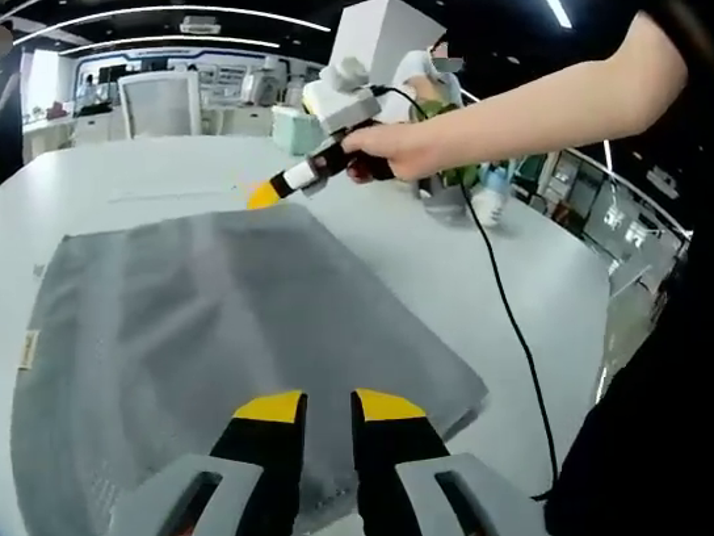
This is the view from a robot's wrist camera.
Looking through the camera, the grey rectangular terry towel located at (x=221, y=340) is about 7.1 inches away.
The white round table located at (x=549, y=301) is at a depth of 15.9 inches.
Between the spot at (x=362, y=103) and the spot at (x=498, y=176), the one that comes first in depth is the spot at (x=362, y=103).
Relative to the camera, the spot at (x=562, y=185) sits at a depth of 199.9 inches.
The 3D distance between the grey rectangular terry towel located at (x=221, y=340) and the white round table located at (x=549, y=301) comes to 19.4 inches.
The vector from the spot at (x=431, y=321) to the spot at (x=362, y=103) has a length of 9.0 inches.
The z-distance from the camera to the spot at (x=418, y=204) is 24.7 inches.
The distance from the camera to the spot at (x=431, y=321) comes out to 10.9 inches.
